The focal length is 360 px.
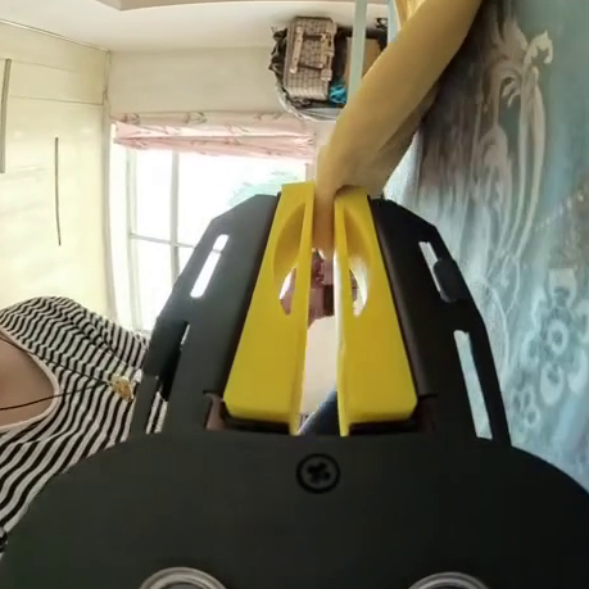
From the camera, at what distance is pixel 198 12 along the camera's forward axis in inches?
70.60

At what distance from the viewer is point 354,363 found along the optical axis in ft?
0.239

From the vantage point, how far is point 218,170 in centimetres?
334.2

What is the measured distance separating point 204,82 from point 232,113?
41.8 cm

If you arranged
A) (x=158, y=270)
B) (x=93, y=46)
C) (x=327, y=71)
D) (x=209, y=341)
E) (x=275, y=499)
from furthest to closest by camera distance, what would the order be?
1. (x=158, y=270)
2. (x=93, y=46)
3. (x=327, y=71)
4. (x=209, y=341)
5. (x=275, y=499)

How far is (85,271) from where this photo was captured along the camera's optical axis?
3.508 m

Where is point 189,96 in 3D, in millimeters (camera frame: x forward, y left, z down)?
(2862, 1004, -1748)

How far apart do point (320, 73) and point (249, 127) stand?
42.06 inches

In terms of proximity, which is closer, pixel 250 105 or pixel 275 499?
pixel 275 499

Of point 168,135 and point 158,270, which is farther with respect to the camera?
point 158,270

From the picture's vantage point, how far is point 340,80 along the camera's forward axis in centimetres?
198.3

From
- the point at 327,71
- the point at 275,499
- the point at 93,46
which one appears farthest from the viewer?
the point at 93,46

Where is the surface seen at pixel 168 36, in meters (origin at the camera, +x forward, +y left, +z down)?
(2.359, 1.109, -2.061)

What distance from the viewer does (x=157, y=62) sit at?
9.081 feet

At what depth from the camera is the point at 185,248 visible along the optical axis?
3.842m

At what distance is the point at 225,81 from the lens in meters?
2.733

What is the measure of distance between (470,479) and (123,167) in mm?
4214

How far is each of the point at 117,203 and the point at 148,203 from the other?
0.347 metres

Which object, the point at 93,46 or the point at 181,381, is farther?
the point at 93,46

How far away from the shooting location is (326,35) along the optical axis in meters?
1.768

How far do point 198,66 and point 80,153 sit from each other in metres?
1.463

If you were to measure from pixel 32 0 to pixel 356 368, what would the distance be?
9.103ft

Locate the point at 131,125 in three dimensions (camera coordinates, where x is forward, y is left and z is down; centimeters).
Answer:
(305.3, 164.3, -156.6)
